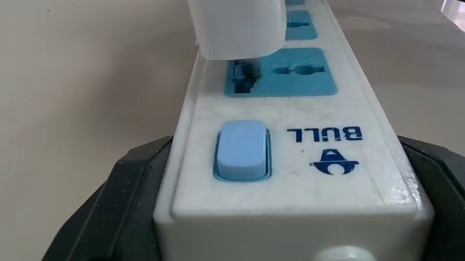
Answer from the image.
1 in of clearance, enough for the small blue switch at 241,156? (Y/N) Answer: Y
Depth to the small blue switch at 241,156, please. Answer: 3 in
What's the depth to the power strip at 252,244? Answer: 3 in
